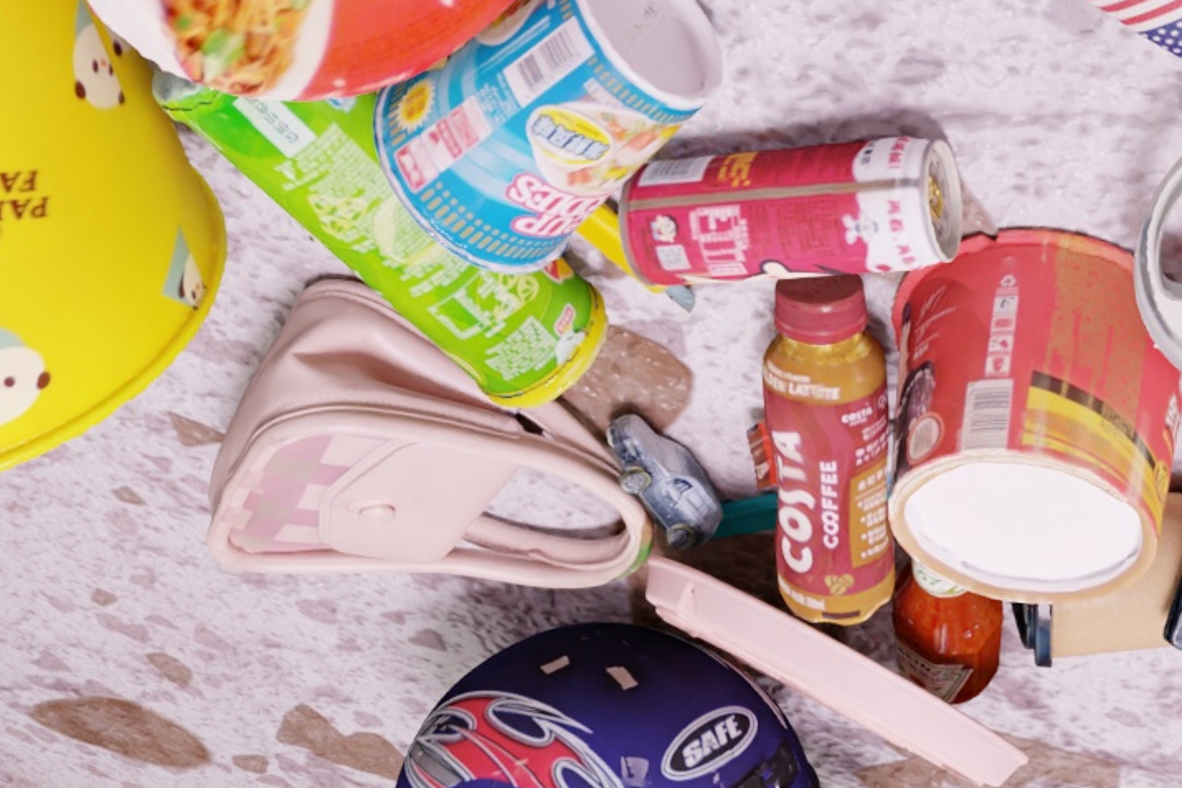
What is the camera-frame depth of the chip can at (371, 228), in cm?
64.1
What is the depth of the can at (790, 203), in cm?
61.9
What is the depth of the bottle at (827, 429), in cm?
70.1
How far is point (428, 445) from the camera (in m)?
0.774
